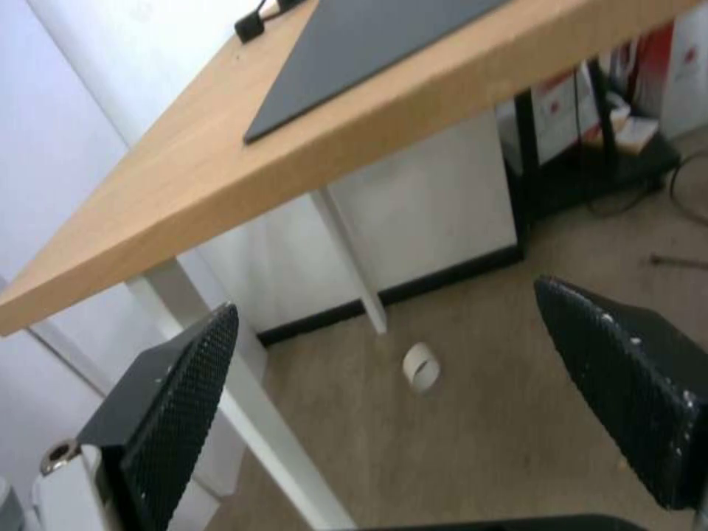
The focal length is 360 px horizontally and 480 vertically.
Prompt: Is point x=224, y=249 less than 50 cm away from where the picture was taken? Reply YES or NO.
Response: NO

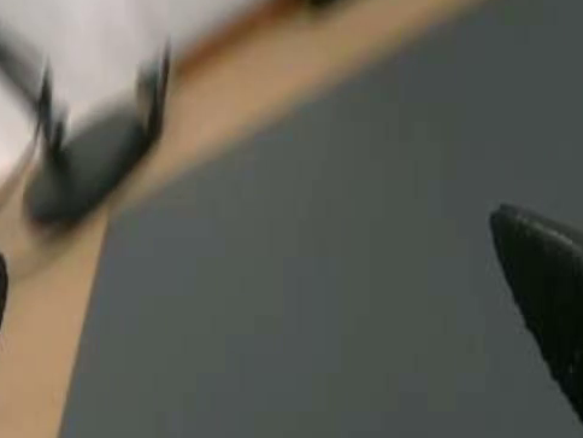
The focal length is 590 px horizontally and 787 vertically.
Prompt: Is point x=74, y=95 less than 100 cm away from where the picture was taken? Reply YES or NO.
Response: YES

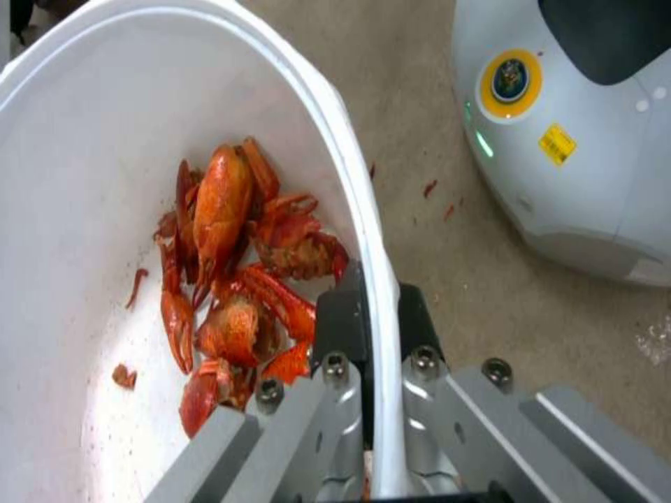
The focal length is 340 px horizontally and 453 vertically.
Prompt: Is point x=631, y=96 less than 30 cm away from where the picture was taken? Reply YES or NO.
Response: NO

